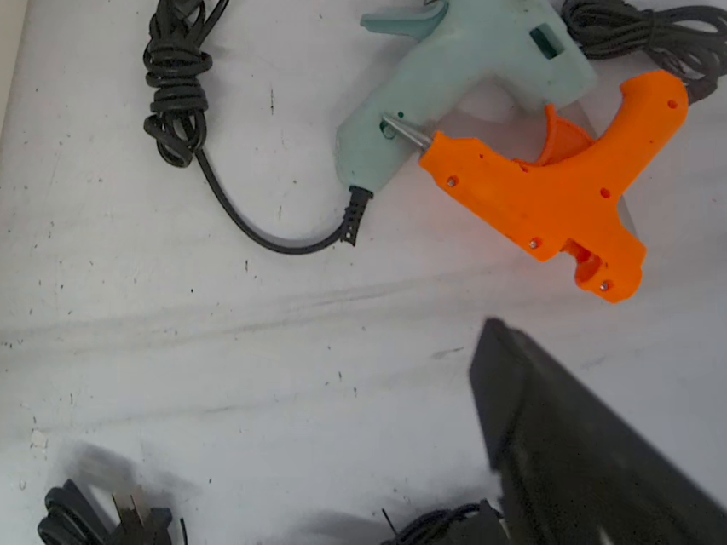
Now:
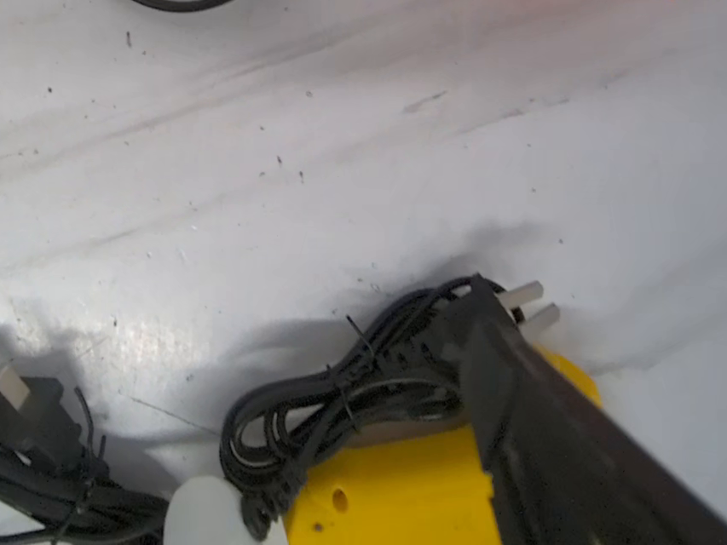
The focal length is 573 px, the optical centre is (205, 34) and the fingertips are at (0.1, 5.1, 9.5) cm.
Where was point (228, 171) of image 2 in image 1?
[303, 376]
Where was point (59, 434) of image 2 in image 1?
out of view
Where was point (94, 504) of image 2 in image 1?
out of view
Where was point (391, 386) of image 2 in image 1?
out of view
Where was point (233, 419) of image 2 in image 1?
out of view
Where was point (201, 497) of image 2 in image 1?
out of view
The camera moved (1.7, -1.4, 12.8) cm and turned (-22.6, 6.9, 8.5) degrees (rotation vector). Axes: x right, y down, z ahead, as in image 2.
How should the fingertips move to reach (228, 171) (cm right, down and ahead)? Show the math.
Match in image 1: (303, 376)
Lens distortion: small, but non-square pixels can throw off triangulation
Depth by eye ≈ 19.7 cm
Right of the camera ≈ 0.8 cm
Down from the camera ≈ 4.4 cm
Offset = (right, down, depth) − fingertips = (0.8, 4.4, 19.7) − (0.1, 5.1, 9.5) = (0.7, -0.7, 10.2) cm
Would the fingertips close on that exact spot? no
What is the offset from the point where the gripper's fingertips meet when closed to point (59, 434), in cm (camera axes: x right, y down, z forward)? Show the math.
Match in image 1: out of view, so can't triangulate
Depth by eye ≈ 17.8 cm
Right of the camera ≈ -4.5 cm
Down from the camera ≈ 11.6 cm
Offset = (right, down, depth) − fingertips = (-4.5, 11.6, 17.8) − (0.1, 5.1, 9.5) = (-4.6, 6.5, 8.3) cm
Would the fingertips close on that exact spot? no
